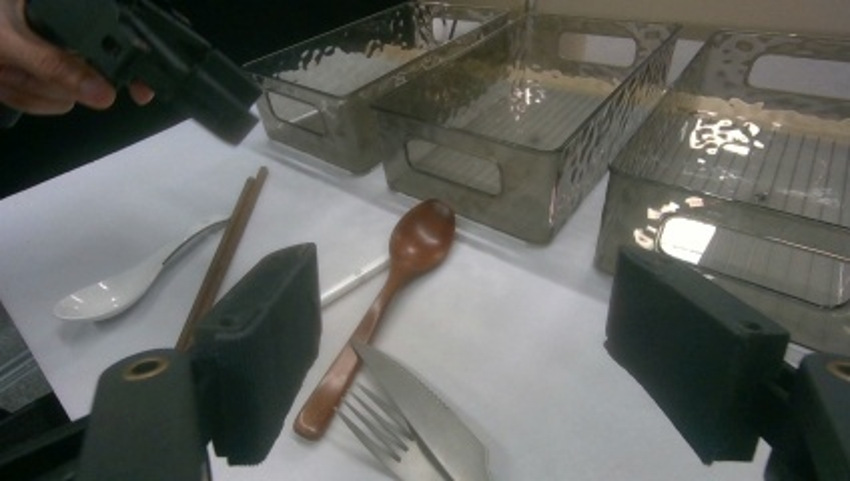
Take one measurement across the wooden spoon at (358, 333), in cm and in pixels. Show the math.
Actual span ~ 17.1 cm
Edge pixels: (295, 429), (444, 205)
Span in pixels = sqrt((444 - 295)**2 + (429 - 205)**2) = 269 px
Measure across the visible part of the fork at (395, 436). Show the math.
Actual span ~ 2.1 cm
Edge pixels: (374, 456), (408, 425)
Span in pixels = sqrt((408 - 374)**2 + (456 - 425)**2) = 46 px
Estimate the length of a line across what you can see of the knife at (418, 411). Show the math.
Actual span ~ 1.8 cm
Edge pixels: (407, 422), (436, 397)
Span in pixels = sqrt((436 - 407)**2 + (422 - 397)**2) = 38 px
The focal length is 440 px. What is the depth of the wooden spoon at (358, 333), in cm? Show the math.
Distance = focal length * actual span / span in pixels = 440 * 17.1 / 269 = 28.0 cm
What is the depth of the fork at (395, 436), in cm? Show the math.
Distance = focal length * actual span / span in pixels = 440 * 2.1 / 46 = 20.1 cm
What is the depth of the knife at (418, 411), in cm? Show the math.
Distance = focal length * actual span / span in pixels = 440 * 1.8 / 38 = 20.8 cm
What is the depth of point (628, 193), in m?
0.23
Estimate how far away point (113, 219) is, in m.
0.39
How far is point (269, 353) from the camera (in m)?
0.07
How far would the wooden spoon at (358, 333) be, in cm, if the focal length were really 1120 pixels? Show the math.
Distance = focal length * actual span / span in pixels = 1120 * 17.1 / 269 = 71.2 cm
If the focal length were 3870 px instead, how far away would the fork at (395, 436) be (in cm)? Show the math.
Distance = focal length * actual span / span in pixels = 3870 * 2.1 / 46 = 176.7 cm
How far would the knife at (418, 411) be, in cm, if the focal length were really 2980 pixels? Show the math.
Distance = focal length * actual span / span in pixels = 2980 * 1.8 / 38 = 141.2 cm
